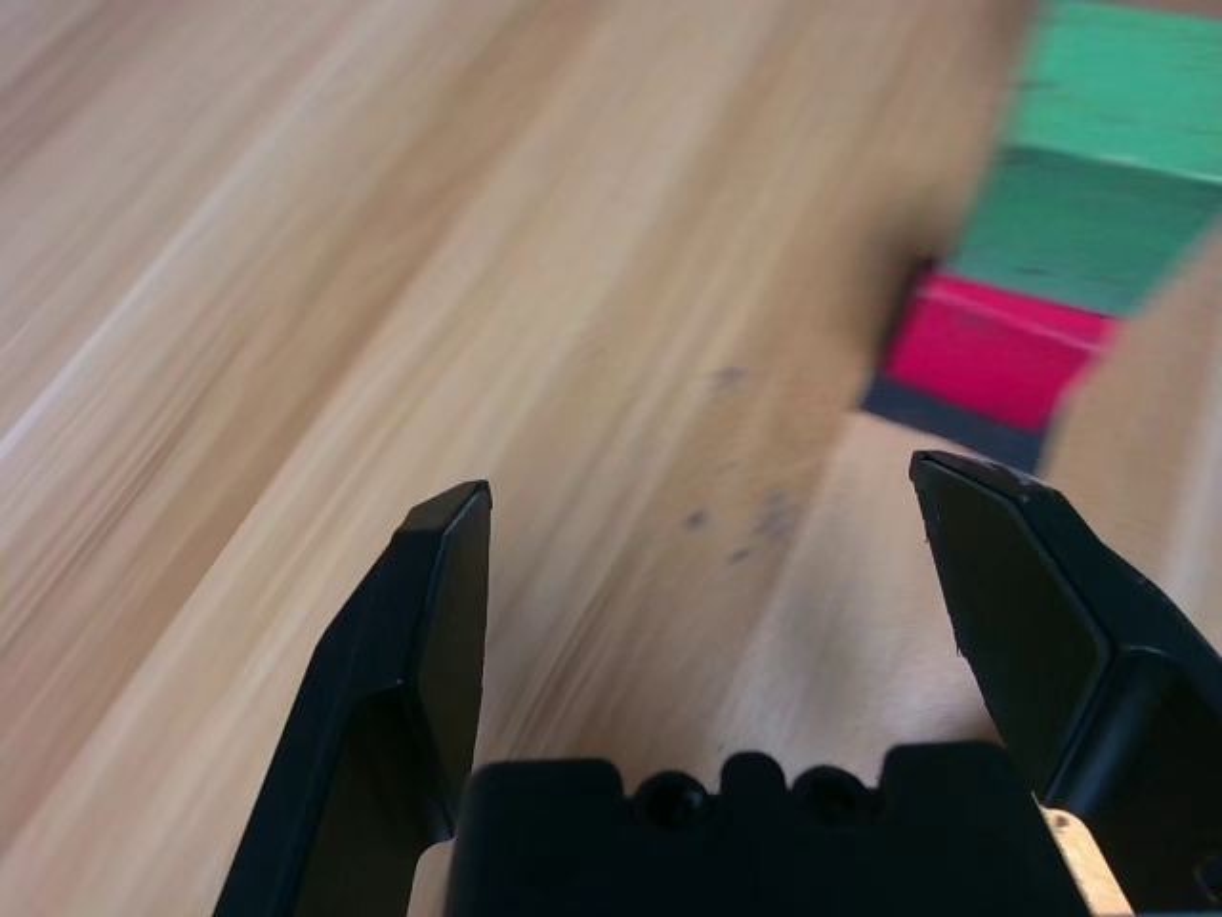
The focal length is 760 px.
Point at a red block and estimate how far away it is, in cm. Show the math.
Position in the image: (999, 352)
Opposite edges: (905, 314), (1074, 376)
Apparent size = sqrt((1074 - 905)**2 + (376 - 314)**2) = 180 px
Real size ~ 4.0 cm
Distance from the camera = focal length * real size / apparent size = 760 * 4.0 / 180 = 16.9 cm
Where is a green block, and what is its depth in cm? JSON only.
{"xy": [1100, 190], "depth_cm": 14.3}
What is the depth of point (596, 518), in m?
0.203
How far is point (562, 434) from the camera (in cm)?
21.5
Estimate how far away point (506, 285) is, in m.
0.238
